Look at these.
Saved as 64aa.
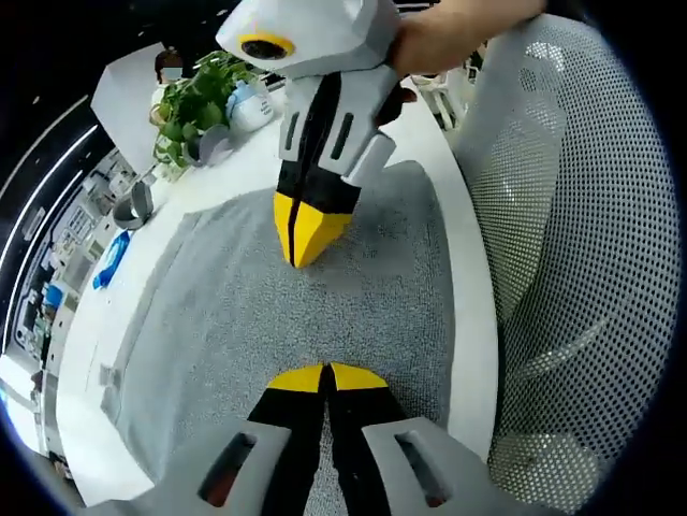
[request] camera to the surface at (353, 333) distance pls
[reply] 131 mm.
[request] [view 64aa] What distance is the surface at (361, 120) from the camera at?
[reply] 94 mm.
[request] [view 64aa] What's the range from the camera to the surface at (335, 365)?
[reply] 102 mm.
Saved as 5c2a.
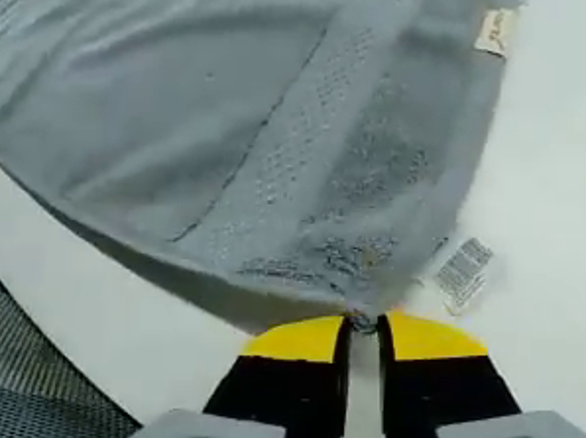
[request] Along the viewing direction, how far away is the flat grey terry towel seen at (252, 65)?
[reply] 220 mm.
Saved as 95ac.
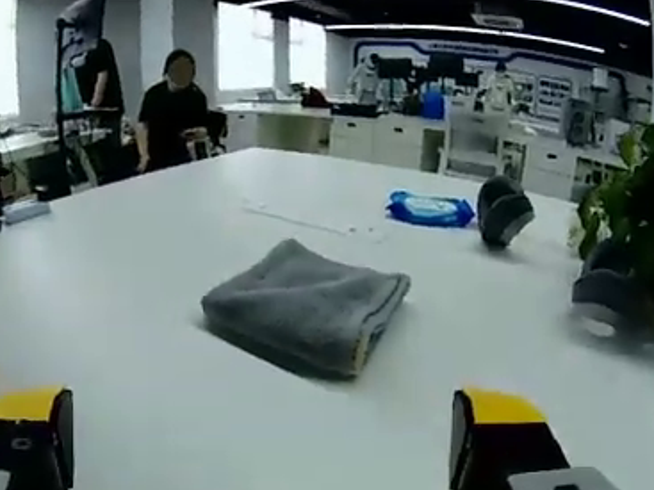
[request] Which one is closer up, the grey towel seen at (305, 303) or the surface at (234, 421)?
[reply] The surface at (234, 421).
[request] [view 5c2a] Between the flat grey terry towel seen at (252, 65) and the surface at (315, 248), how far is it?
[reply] 115 mm.
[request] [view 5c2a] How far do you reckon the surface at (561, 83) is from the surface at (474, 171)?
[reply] 69 mm.
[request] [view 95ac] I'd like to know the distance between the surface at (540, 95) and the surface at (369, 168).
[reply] 6237 mm.
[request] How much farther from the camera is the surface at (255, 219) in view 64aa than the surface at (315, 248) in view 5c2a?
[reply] 72 mm.
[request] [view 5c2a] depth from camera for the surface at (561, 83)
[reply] 160 mm.
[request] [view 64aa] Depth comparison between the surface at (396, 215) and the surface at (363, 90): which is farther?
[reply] The surface at (396, 215).
